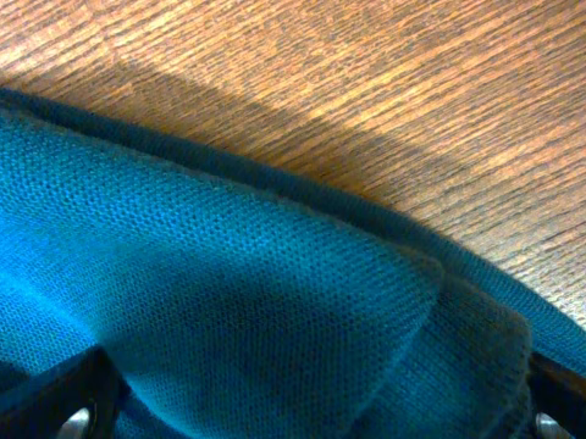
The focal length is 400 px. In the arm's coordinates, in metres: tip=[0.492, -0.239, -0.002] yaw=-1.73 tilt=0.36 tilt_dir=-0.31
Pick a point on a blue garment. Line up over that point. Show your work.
Blue garment: pixel (293, 318)
Spot straight below the gripper: (317, 363)
Gap right in the image ≈ -0.006 m
Gap up in the image ≈ 0.016 m
Image right, in the arm's axes = (cos(yaw), sin(yaw)) = (cos(-1.73), sin(-1.73)) = (-0.159, -0.987)
Image up, in the arm's axes = (-sin(yaw), cos(yaw)) = (0.987, -0.159)
Move = gap right × image right + gap up × image up = -0.006 × (-0.159, -0.987) + 0.016 × (0.987, -0.159) = (0.017, 0.003) m
Goal = tip + move = (0.492, -0.239) + (0.017, 0.003) = (0.509, -0.236) m
Distance to move = √(0.017² + 0.003²) = 0.017 m
Lined up before the move (within 0.02 m)? 0.017 < 0.02, so yes
